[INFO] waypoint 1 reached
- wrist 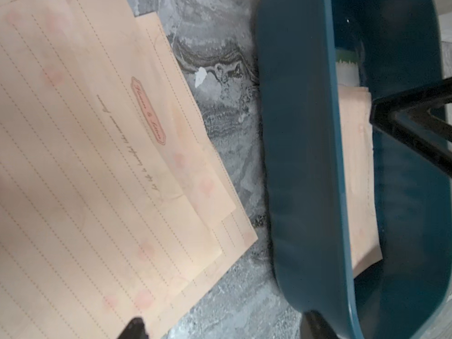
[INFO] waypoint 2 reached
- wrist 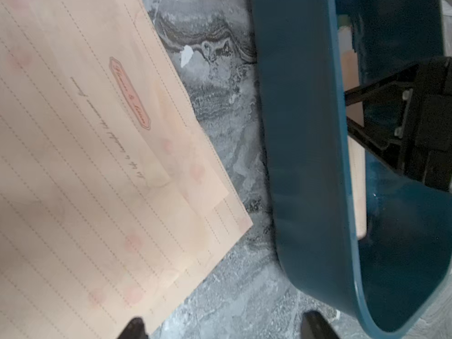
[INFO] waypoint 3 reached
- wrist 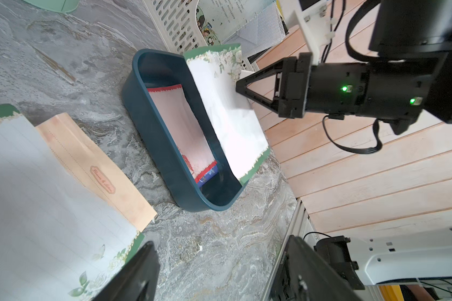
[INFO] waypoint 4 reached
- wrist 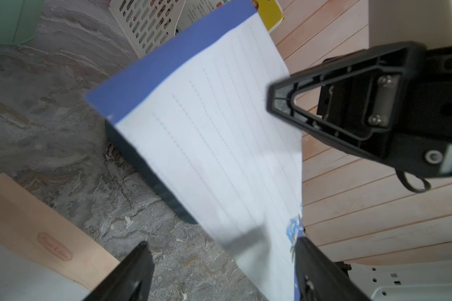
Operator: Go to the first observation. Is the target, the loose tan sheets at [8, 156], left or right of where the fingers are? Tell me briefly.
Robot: Left.
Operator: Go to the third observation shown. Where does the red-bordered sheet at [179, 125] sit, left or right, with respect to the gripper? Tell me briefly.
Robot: Left, no doubt.
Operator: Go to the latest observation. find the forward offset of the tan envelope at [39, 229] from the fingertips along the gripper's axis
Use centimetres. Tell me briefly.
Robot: Something like 4.2 centimetres.
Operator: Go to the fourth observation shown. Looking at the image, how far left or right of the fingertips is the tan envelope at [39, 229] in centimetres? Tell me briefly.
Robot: 15.4 centimetres left.
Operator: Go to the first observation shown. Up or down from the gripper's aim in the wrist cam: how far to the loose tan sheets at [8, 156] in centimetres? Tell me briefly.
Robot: 3.1 centimetres up in the wrist view.
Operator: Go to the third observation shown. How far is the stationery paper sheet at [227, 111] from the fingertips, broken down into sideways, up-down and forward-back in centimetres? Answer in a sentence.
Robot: You'd move 0.5 centimetres right, 1.1 centimetres up and 17.8 centimetres forward.
